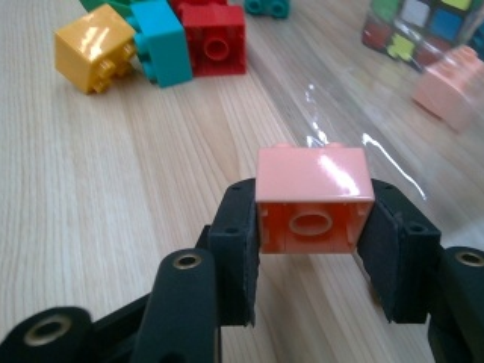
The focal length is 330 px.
Prompt: Would the pink brick make it through a 1.9 inches-wide passage?
Response: yes

Prompt: How far back from the lens is the pink brick (inches)? Leave out the unit.
Response: 3

